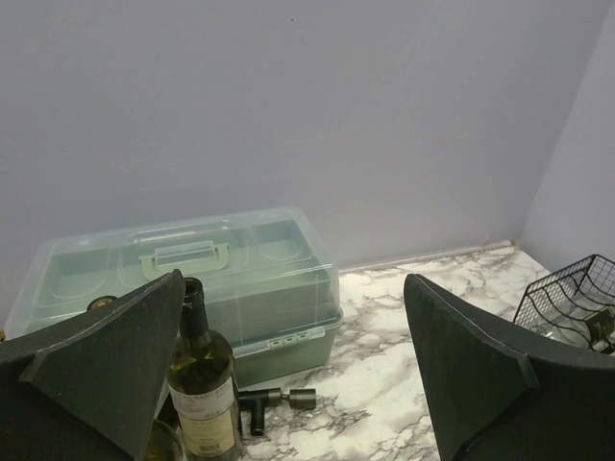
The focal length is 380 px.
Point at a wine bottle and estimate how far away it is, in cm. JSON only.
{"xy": [202, 369], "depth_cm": 38.5}
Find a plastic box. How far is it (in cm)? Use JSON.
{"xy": [263, 266], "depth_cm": 51.3}
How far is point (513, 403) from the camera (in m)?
0.073
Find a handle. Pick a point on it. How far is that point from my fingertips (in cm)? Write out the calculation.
Where the fingertips would meet: pixel (293, 283), depth ≈ 14.9 cm
Handle: pixel (202, 256), depth ≈ 52.3 cm
Forward = object depth - fingertip depth = 52.3 - 14.9 = 37.4 cm
Right of the fingertips ≈ -14.4 cm
Down from the fingertips ≈ 1.1 cm
Straight-line distance = √(forward² + right² + down²) = √(37.4² + (-14.4)² + 1.1²) = 40.1 cm
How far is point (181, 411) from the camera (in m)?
0.406
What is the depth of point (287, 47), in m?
0.582
